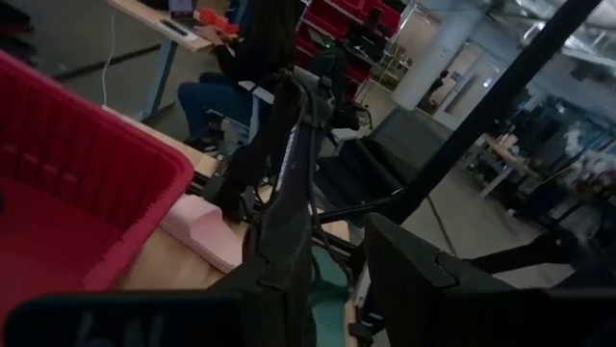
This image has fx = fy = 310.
I'm trying to figure out if the table near (152, 15) or the spot at (467, 92) is closer to the camera. Which?
1) the table near (152, 15) 2) the spot at (467, 92)
1) the table near (152, 15)
Pick the nearer of the spot at (346, 19) and the spot at (436, 263).
1) the spot at (346, 19) 2) the spot at (436, 263)
2) the spot at (436, 263)
What's the distance from my viewpoint to the spot at (103, 222)?
1) 2.05 m 2) 1.06 m 3) 0.54 m
3) 0.54 m
The spot at (192, 126) and the spot at (571, 62): which one is nearer to the camera?
1) the spot at (571, 62) 2) the spot at (192, 126)
2) the spot at (192, 126)
Distance, the table near (152, 15) to the spot at (467, 92)?
1) 5.04 m 2) 7.49 m
1) 5.04 m
Camera distance of the spot at (585, 88)?
1) 1.27 m 2) 9.47 m 3) 2.49 m 4) 4.85 m
4) 4.85 m
